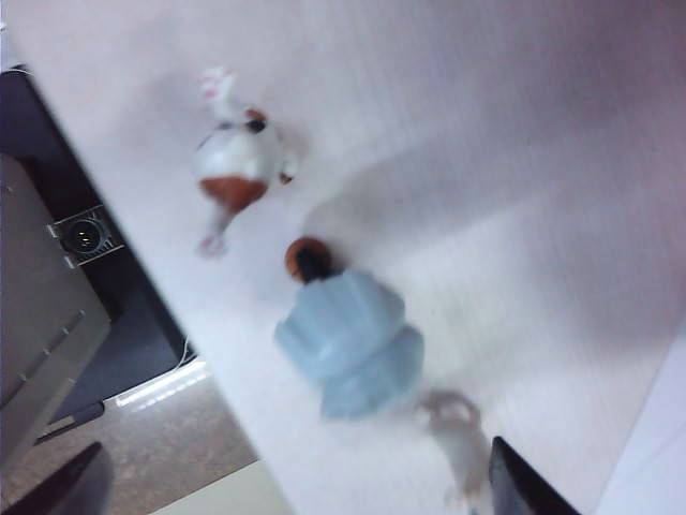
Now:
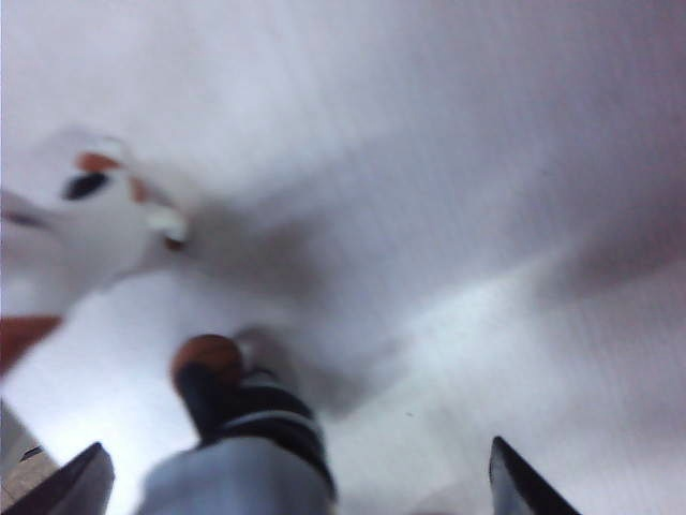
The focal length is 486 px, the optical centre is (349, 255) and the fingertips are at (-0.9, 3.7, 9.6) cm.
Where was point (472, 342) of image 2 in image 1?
[477, 259]
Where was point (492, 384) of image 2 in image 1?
[490, 290]
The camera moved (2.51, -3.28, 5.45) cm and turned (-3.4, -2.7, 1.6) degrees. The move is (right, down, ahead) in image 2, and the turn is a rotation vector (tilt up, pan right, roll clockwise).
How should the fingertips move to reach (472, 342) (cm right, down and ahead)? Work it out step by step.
Same point in image 1: (477, 259)
Lens distortion: small
Without the rotation = (477, 259) rotated by (3.4, 2.7, -1.6) degrees = (502, 226)
Parallax in y = 226 - 342 = -116 px
Pixels from centre = 226 - 255 = -29 px
Depth = (focal length * move down - pixels from centre * move ahead) / parallax = (486 * (-3.28) - (-29) * 5.45) / (-116) = (-1594.08 - (-158.05)) / (-116) = -1436.03 / (-116) = 12.4 cm
Right of the camera = (x - centre x) * depth / focal length = (472 - 349) * 12.4 / 486 = 3.1 cm
Down from the camera = (y - centre y) * depth / focal length = (342 - 255) * 12.4 / 486 = 2.2 cm
From the fingertips = (right, down, depth) - fingertips = (3.1, 2.2, 12.4) - (-0.9, 3.7, 9.6) = (4.0, -1.5, 2.8) cm
Would closing now pinch that exact spot? no
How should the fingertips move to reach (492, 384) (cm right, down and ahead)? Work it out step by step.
Same point in image 1: (490, 290)
Lens distortion: small
Without the rotation = (490, 290) rotated by (3.4, 2.7, -1.6) degrees = (515, 257)
Parallax in y = 257 - 384 = -127 px
Pixels from centre = 257 - 255 = 2 px
Depth = (focal length * move down - pixels from centre * move ahead) / parallax = (486 * (-3.28) - 2 * 5.45) / (-127) = (-1594.08 - 10.9) / (-127) = -1604.98 / (-127) = 12.6 cm
Right of the camera = (x - centre x) * depth / focal length = (492 - 349) * 12.6 / 486 = 3.7 cm
Down from the camera = (y - centre y) * depth / focal length = (384 - 255) * 12.6 / 486 = 3.3 cm
From the fingertips = (right, down, depth) - fingertips = (3.7, 3.3, 12.6) - (-0.9, 3.7, 9.6) = (4.6, -0.4, 3.0) cm
Would closing now pinch that exact spot? no
